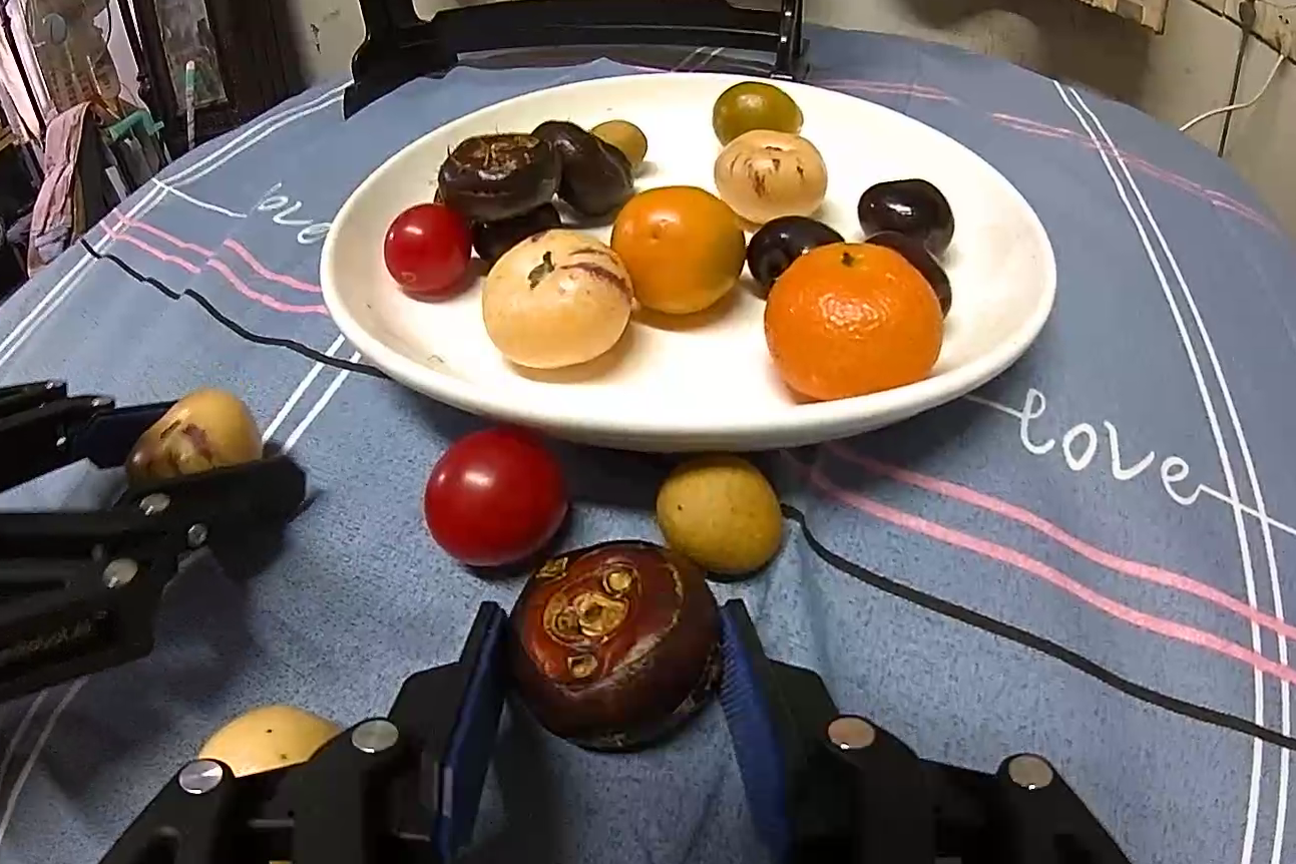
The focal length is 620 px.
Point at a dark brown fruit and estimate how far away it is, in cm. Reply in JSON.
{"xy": [614, 645], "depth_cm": 10.4}
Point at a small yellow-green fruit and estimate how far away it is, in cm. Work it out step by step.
Position in the image: (720, 515)
Edge pixels: (668, 475), (778, 551)
Size in the image = sqrt((778 - 668)^2 + (551 - 475)^2) = 134 px
Physical size: about 2.8 cm
Depth = focal length * physical size / size in the image = 620 * 2.8 / 134 = 13.0 cm
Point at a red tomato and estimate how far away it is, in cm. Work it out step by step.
Position in the image: (494, 495)
Edge pixels: (422, 509), (566, 490)
Size in the image = sqrt((566 - 422)^2 + (509 - 490)^2) = 145 px
Physical size: about 3.2 cm
Depth = focal length * physical size / size in the image = 620 * 3.2 / 145 = 13.7 cm
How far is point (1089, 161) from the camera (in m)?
0.249
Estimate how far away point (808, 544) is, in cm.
13.4
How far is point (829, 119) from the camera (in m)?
0.248
